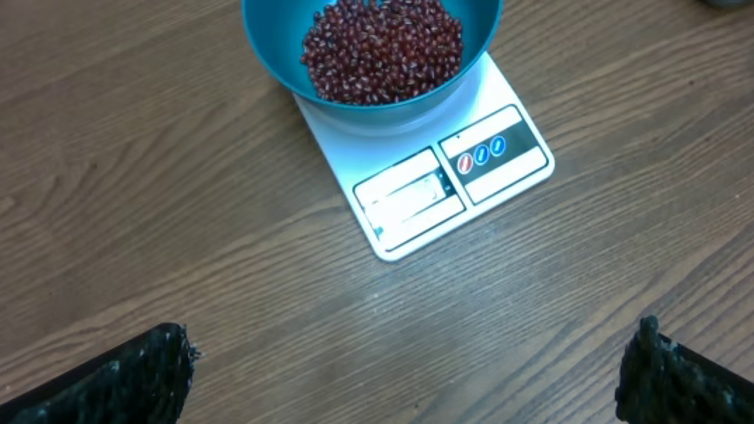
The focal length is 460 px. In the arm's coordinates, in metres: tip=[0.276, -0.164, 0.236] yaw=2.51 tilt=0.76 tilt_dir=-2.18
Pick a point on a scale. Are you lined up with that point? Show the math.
Scale: pixel (428, 169)
Going straight down, the gripper lands at: (419, 339)
Error right in the picture ≈ 0.007 m
Error up in the picture ≈ 0.121 m
Picture right, in the arm's axes = (cos(yaw), sin(yaw)) = (cos(2.51), sin(2.51)) = (-0.807, 0.590)
Picture up, in the arm's axes = (-sin(yaw), cos(yaw)) = (-0.590, -0.807)
Move = error right × picture right + error up × picture up = 0.007 × (-0.807, 0.590) + 0.121 × (-0.590, -0.807) = (-0.077, -0.094) m
Target = tip + move = (0.276, -0.164) + (-0.077, -0.094) = (0.199, -0.258) m
Length of the move = √((-0.077)² + (-0.094)²) = 0.122 m
Lined up (within 0.02 m)? 0.122 ≥ 0.02, so no
